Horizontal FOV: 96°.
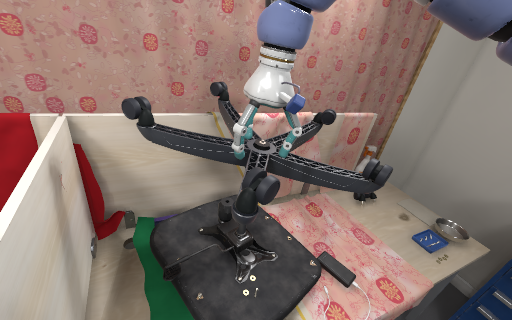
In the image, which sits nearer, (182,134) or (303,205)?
(182,134)

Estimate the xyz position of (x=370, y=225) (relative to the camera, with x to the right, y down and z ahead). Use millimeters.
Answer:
(590, 338, 1199)

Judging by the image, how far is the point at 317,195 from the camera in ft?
4.404

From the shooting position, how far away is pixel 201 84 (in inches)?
35.94

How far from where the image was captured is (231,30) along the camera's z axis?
0.860 m

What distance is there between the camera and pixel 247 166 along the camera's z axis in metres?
0.543

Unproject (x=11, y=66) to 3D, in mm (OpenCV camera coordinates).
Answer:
(-687, -263, 654)

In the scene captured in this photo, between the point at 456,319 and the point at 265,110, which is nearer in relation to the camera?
the point at 265,110

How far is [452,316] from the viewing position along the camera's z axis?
1.504 meters

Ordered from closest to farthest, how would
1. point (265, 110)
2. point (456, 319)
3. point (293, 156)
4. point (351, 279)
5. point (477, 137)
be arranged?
point (293, 156) < point (351, 279) < point (265, 110) < point (456, 319) < point (477, 137)

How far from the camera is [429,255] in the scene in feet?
3.541

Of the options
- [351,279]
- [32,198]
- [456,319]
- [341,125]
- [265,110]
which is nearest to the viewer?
[32,198]

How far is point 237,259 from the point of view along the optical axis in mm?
785

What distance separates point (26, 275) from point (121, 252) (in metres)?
0.520

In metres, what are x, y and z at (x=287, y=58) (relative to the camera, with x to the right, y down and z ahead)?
(0.049, -0.158, 0.362)

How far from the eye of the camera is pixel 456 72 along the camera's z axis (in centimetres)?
162.4

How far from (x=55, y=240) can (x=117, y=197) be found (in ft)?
1.239

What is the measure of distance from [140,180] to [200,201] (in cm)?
27.8

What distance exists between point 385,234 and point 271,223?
61.1 centimetres

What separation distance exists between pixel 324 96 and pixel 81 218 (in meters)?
1.141

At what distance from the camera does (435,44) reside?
4.546 feet

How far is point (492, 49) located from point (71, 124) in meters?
2.388

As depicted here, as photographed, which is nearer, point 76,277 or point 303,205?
point 76,277
